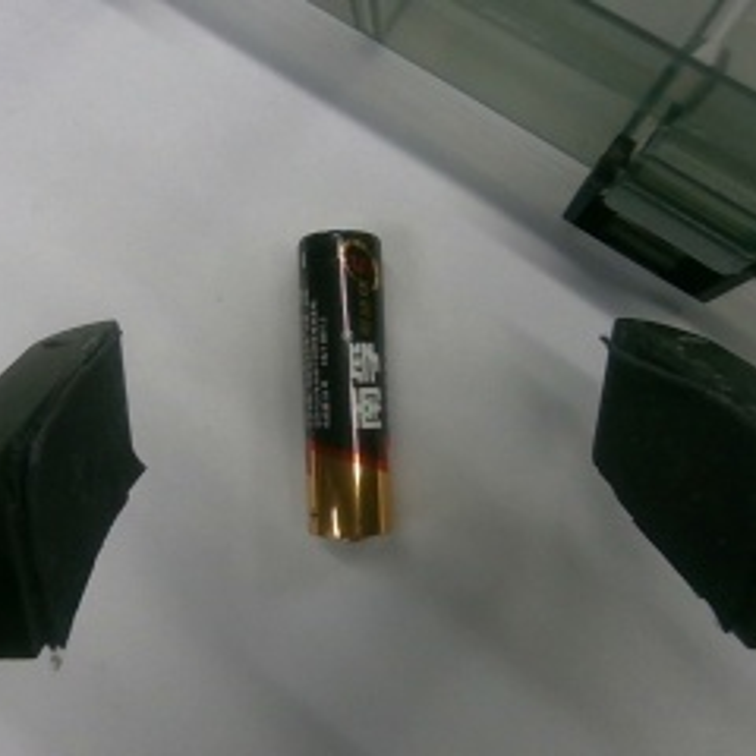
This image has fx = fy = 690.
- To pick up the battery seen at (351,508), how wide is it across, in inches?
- 0.5 in
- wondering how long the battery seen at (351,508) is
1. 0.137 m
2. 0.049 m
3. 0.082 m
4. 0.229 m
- 2
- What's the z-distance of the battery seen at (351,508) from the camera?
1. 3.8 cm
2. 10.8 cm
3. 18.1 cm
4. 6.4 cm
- 2
